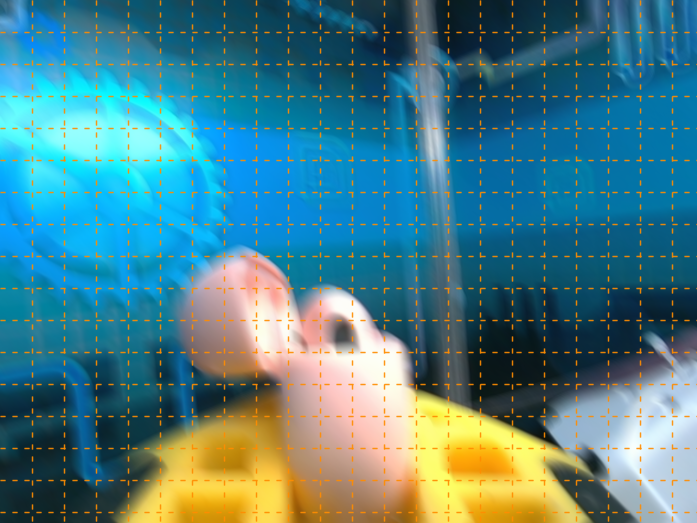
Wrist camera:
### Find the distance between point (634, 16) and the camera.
Roughly 62.0 centimetres.

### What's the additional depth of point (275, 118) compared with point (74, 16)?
Roughly 17.3 centimetres.

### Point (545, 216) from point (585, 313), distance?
Roughly 17.7 centimetres.

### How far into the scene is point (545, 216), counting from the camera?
Roughly 74.1 centimetres.

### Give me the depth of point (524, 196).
Roughly 76.8 centimetres.

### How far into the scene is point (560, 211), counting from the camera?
Roughly 72.3 centimetres.

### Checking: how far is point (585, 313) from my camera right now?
Roughly 70.6 centimetres.

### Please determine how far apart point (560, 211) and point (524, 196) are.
Roughly 7.1 centimetres.

